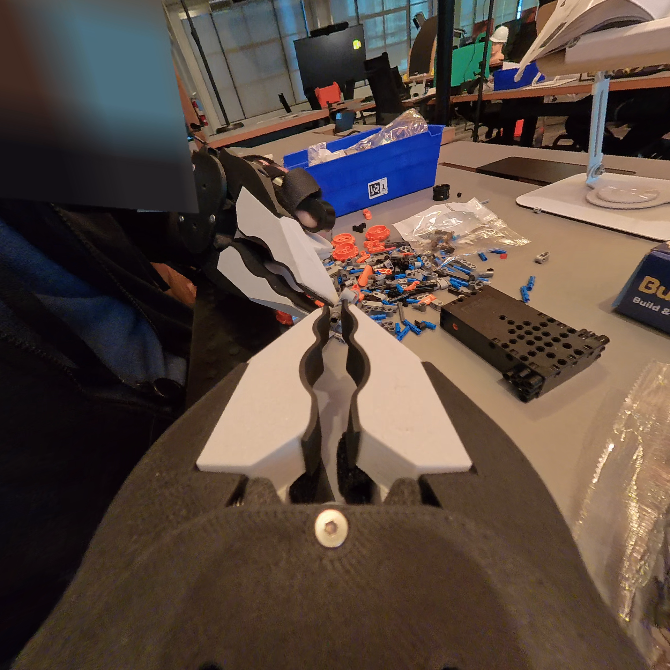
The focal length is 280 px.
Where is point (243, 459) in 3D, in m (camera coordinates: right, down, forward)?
(-0.021, 0.029, 0.064)

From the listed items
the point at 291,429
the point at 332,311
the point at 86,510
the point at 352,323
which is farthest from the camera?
the point at 86,510

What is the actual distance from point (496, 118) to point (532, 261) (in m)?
2.570

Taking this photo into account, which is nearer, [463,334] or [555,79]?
[463,334]

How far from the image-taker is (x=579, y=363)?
0.203m

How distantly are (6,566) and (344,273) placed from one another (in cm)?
36.3

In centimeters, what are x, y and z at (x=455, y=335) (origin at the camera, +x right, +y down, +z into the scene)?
(11.4, 0.1, 26.4)

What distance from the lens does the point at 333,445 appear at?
0.697 feet

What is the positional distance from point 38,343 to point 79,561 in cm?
15.7

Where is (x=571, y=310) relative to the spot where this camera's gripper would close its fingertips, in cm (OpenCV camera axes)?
(22.1, -0.8, 11.1)

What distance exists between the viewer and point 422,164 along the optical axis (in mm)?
555

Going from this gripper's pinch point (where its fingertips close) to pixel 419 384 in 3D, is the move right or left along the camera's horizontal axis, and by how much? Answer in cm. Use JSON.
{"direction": "right", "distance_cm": 2.5}

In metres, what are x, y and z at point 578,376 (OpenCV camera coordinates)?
(0.185, 0.031, 0.213)

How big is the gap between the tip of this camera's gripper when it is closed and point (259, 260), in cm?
8.7

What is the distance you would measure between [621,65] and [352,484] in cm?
51.6

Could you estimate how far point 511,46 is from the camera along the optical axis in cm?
362.8

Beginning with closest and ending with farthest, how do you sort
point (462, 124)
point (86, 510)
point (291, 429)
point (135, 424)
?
point (291, 429)
point (86, 510)
point (135, 424)
point (462, 124)

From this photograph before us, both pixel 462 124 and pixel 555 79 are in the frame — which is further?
pixel 462 124

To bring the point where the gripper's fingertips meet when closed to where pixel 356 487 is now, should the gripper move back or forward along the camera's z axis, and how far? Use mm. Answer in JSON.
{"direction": "forward", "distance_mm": 34}

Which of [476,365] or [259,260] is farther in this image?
[476,365]

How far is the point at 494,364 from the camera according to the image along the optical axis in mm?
232

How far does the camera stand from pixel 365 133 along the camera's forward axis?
2.189 feet

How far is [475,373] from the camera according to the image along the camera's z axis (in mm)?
234

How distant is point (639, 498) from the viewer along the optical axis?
0.131 m

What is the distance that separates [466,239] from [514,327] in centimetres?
20.2

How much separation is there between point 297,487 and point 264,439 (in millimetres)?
129

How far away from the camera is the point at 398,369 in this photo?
9.1 centimetres
